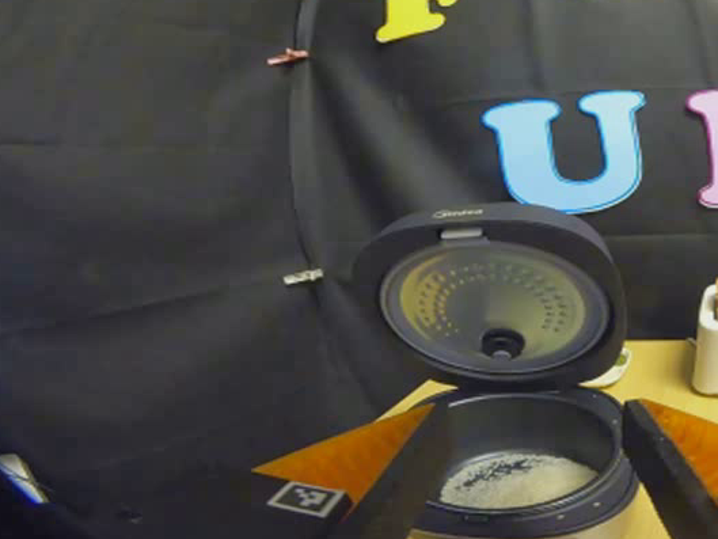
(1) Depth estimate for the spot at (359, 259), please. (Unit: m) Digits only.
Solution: 0.372
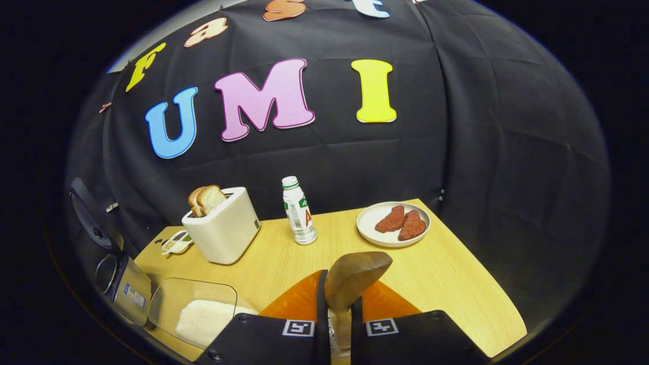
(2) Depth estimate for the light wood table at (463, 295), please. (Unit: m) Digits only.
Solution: 0.208
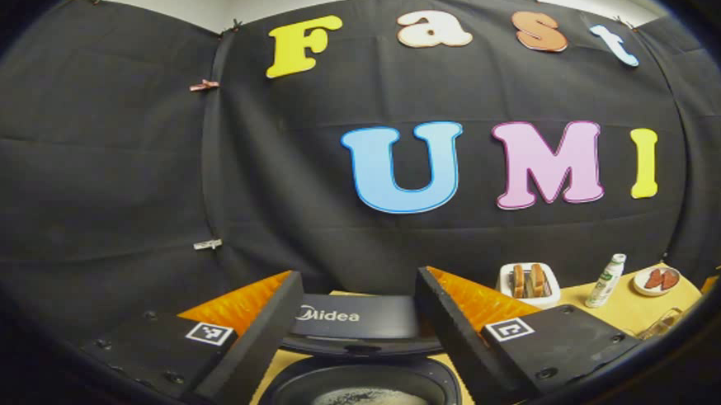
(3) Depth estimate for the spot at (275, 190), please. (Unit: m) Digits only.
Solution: 0.814
